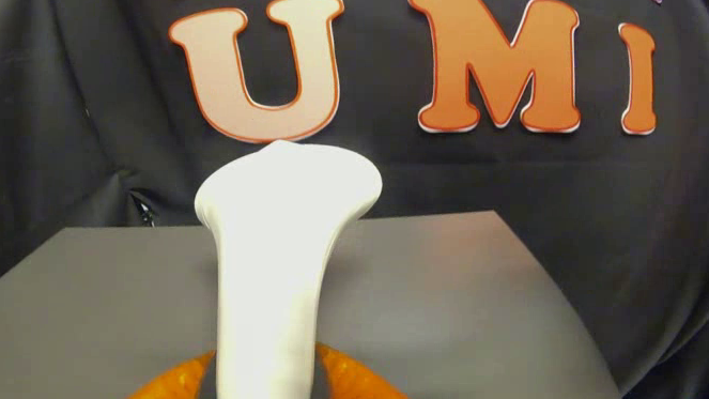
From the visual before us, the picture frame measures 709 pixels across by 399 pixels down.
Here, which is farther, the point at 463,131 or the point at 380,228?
the point at 463,131

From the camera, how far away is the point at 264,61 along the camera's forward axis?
1.973ft

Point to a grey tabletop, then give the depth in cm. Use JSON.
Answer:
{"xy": [82, 313], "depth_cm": 20.5}

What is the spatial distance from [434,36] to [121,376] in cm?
67.0

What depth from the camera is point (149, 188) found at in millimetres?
731

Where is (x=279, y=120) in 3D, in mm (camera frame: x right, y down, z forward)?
(-141, -179, 659)

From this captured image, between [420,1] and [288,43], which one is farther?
[288,43]

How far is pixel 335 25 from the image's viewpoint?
1.842ft

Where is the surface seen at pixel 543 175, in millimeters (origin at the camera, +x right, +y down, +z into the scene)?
(399, -57, 649)

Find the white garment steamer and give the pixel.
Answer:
(270, 303)

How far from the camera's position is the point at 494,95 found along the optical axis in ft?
1.933

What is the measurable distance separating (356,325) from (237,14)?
0.634 m

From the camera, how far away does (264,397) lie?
0.300ft

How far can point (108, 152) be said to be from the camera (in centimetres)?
65.5

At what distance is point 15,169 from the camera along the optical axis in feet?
1.336

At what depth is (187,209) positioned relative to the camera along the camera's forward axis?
0.786 metres

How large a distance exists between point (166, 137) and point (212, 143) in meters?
0.117

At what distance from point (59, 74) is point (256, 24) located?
44.6 cm

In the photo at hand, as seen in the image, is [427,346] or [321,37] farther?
[321,37]
